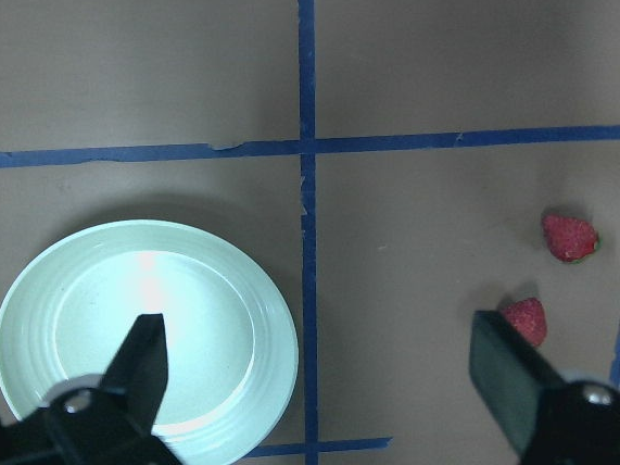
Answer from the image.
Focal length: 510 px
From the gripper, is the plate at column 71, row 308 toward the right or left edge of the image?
left
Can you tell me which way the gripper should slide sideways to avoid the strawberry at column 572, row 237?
left
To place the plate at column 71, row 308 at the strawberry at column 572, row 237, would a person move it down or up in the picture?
up
